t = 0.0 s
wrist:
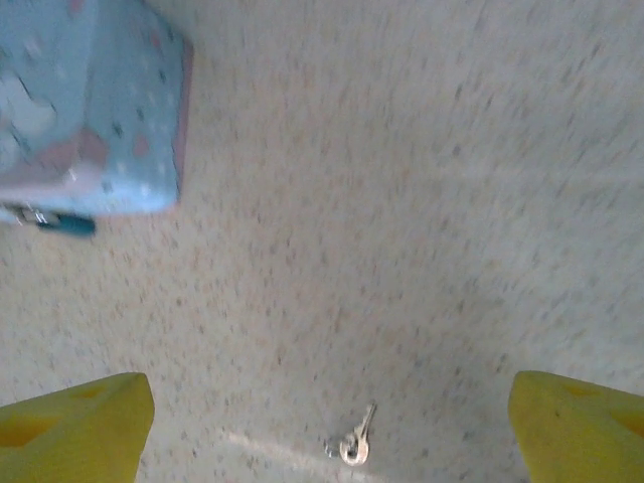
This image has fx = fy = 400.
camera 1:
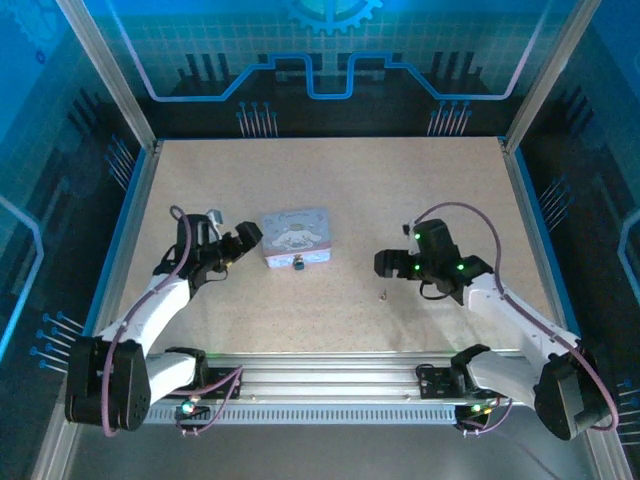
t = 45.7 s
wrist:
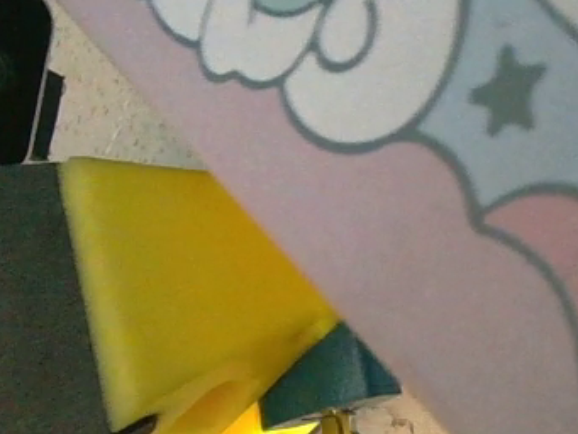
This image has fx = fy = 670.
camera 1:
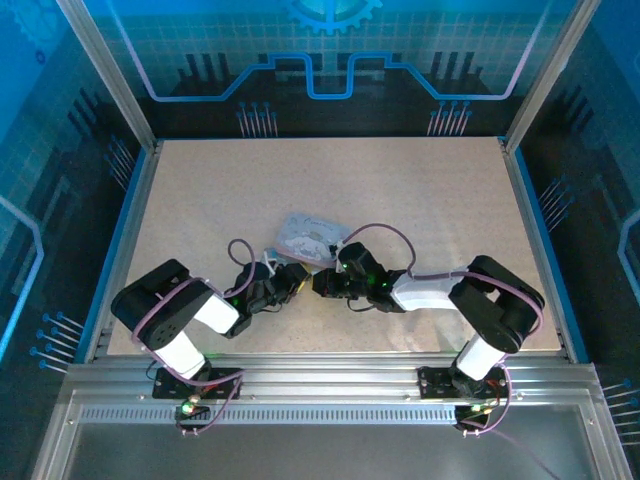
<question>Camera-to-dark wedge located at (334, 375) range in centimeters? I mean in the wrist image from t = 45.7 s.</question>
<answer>9</answer>
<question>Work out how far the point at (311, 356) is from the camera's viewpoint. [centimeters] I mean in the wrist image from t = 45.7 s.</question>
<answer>9</answer>
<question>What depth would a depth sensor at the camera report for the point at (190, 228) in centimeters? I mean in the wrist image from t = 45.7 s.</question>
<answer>9</answer>
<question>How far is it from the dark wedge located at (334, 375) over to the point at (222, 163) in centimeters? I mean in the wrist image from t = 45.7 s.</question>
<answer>3</answer>
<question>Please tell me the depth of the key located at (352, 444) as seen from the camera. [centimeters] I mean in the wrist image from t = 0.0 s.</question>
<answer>19</answer>
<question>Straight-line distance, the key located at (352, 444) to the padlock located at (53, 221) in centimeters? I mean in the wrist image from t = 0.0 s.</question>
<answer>23</answer>
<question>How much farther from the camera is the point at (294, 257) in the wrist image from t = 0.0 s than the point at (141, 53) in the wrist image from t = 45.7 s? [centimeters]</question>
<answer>13</answer>
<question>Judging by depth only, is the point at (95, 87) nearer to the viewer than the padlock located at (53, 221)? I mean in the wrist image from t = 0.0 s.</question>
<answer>Yes</answer>
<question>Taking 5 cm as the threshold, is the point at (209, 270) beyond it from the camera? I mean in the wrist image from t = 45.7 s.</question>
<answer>Yes</answer>
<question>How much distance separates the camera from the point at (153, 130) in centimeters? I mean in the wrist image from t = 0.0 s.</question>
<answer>23</answer>
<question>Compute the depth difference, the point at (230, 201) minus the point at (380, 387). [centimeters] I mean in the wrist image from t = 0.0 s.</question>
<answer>5</answer>
